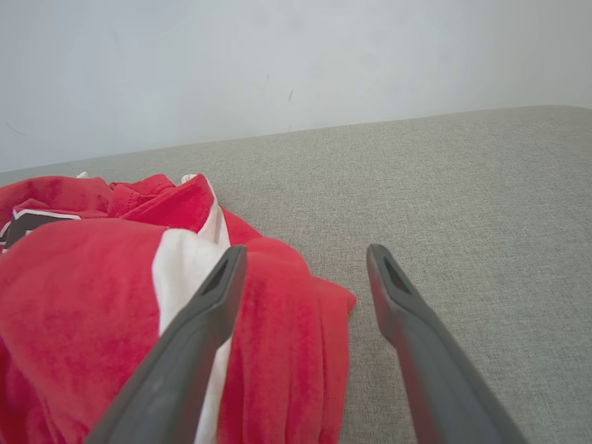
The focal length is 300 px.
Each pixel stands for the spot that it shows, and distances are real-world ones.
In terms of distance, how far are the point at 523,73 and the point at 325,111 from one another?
0.322 meters

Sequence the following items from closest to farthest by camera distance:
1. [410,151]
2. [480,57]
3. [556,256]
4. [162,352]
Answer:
[162,352]
[556,256]
[410,151]
[480,57]

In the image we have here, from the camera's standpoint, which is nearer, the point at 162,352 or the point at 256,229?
the point at 162,352

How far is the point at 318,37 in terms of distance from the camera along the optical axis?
0.450 m

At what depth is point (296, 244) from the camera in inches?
8.67

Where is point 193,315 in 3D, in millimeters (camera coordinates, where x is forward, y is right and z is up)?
(76, -25, -23)

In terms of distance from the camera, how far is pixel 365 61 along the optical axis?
466 millimetres

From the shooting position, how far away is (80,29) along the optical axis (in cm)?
47.5

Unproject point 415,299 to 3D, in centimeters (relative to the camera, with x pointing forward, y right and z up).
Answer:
(8.0, 3.3, -2.1)

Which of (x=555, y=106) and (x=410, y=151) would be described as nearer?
(x=410, y=151)

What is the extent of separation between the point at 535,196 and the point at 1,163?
3.096 feet

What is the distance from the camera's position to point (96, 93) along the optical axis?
540 millimetres

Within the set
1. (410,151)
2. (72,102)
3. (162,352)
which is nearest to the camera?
(162,352)

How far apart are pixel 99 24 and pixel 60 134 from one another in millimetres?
247

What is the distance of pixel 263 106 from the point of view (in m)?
0.529

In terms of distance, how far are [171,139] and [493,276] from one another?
57.6 centimetres

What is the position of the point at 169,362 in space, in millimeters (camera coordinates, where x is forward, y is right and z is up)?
(65, -27, -30)

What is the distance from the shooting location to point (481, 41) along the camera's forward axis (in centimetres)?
42.8

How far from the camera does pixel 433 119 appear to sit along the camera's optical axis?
1.165ft

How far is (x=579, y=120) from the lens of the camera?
0.311 m

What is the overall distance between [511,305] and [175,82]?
1.832ft

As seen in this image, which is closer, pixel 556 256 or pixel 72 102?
pixel 556 256

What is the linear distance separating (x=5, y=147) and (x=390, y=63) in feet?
2.550
